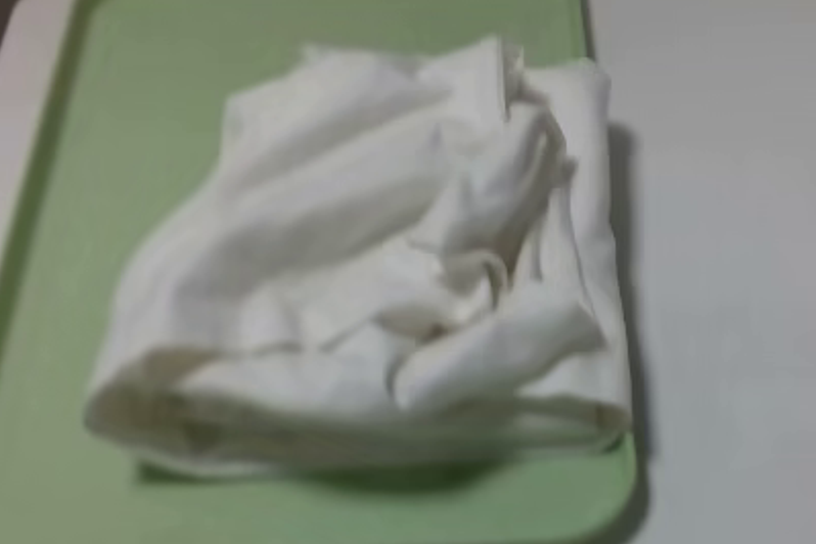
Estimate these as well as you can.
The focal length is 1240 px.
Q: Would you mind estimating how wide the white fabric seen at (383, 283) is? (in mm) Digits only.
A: 188
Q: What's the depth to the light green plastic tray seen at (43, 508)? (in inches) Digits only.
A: 18.7
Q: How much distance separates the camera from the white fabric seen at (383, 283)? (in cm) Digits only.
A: 46.2
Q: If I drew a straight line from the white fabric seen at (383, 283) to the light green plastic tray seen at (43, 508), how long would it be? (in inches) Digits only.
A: 6.1
